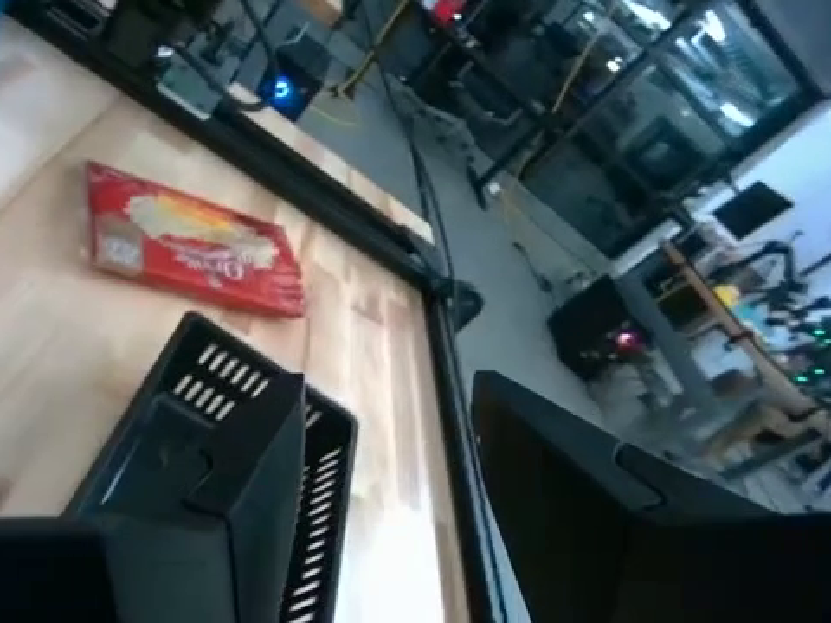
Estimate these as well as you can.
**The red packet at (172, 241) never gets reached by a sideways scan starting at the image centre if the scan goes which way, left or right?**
right

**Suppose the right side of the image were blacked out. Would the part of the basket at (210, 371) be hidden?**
no

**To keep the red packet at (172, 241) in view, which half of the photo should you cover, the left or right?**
right

